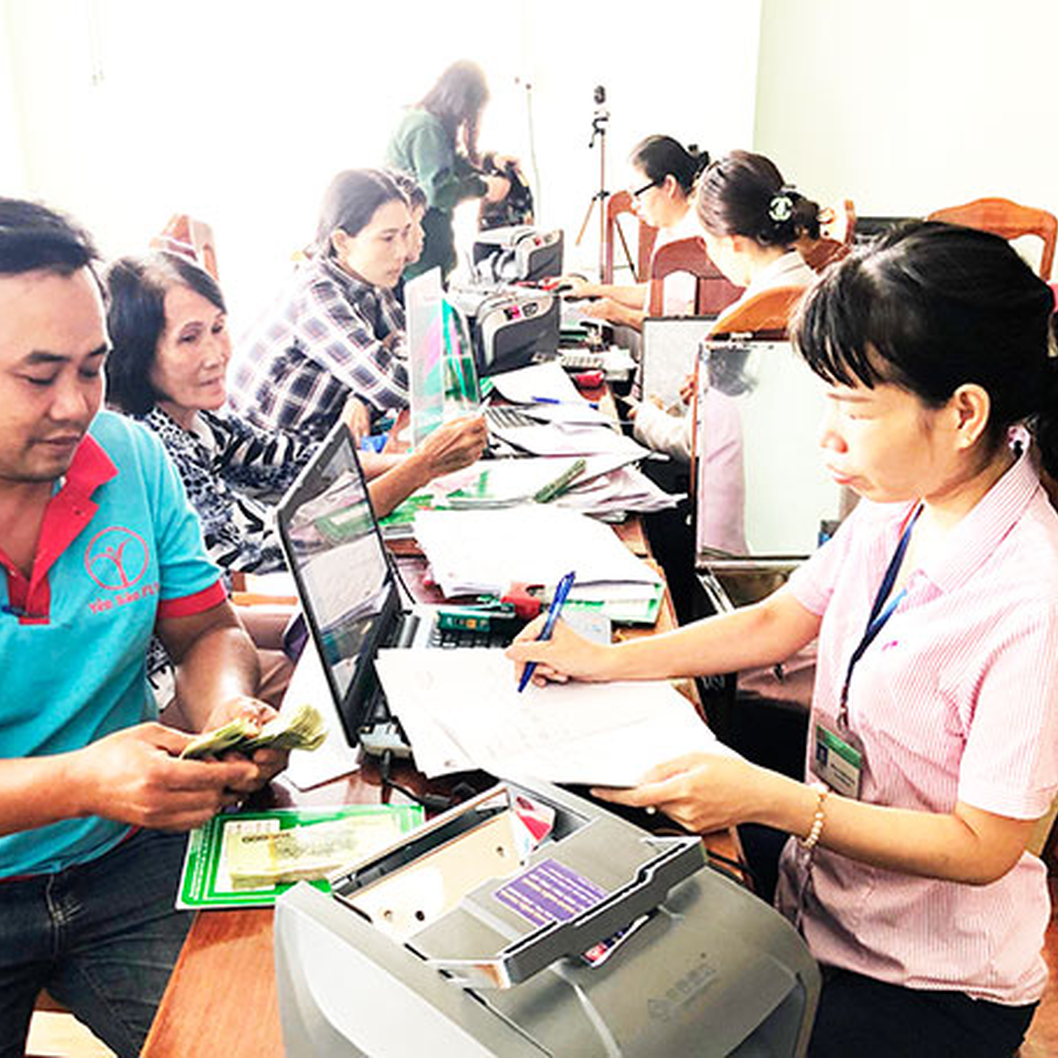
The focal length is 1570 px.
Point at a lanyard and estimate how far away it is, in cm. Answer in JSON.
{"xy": [879, 609], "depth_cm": 157.4}
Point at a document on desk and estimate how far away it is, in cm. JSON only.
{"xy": [534, 721], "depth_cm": 155.6}
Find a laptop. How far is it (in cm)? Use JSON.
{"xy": [355, 593], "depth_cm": 166.3}
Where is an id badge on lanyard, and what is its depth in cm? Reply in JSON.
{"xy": [842, 737], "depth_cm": 157.3}
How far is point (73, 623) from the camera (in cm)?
161.7
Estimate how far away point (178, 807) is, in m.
1.415
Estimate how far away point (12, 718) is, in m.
1.606
